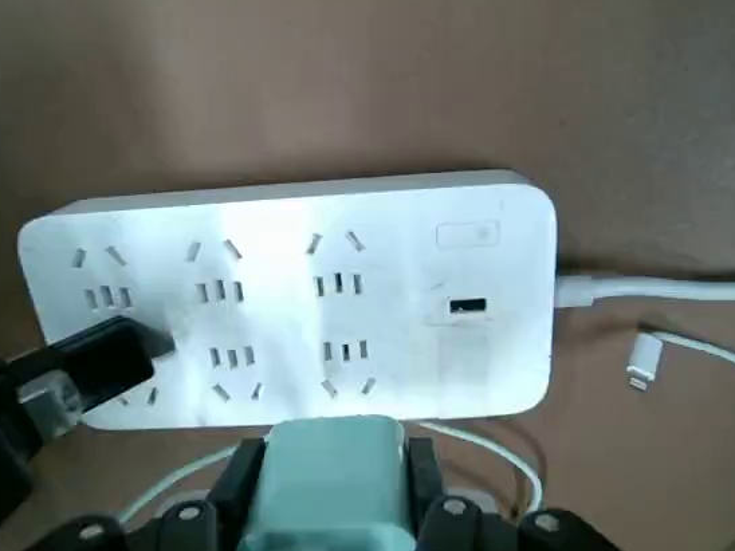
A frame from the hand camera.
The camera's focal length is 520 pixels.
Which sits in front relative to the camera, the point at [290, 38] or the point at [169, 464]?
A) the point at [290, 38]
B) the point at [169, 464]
A)
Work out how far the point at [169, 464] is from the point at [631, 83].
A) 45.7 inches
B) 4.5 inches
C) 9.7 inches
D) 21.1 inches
C)
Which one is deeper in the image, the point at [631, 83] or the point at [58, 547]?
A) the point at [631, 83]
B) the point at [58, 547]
A)
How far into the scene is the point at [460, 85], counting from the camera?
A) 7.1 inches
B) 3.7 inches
A)
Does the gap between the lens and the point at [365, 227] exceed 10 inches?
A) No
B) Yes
A)
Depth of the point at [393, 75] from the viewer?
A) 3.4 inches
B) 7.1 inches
B)
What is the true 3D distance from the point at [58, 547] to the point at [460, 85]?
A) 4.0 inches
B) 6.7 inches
B)
